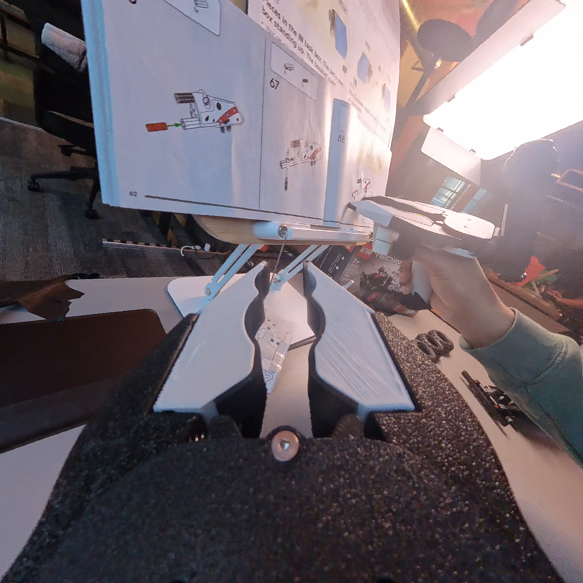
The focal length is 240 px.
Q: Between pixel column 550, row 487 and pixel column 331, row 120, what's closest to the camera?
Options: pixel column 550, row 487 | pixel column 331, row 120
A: pixel column 331, row 120
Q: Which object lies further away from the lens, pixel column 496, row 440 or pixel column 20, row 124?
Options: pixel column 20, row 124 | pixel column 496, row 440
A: pixel column 20, row 124
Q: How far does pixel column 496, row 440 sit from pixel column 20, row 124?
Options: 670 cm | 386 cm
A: 386 cm
